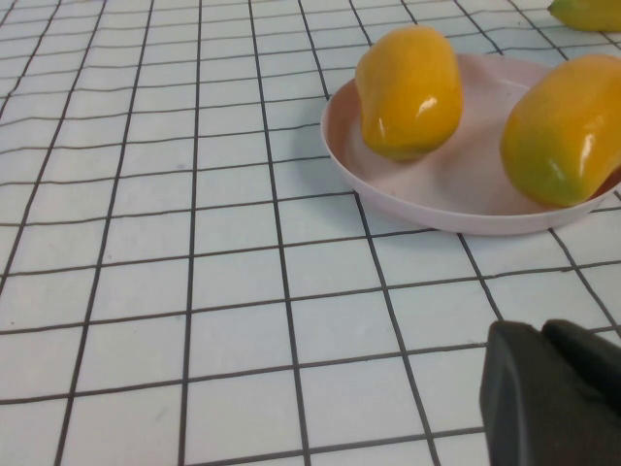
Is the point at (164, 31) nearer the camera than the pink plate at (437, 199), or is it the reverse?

pink plate at (437, 199)

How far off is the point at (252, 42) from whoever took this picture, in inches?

20.3

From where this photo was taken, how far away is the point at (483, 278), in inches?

11.5

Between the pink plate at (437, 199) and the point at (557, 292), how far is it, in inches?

3.4

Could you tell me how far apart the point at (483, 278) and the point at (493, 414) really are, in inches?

7.7

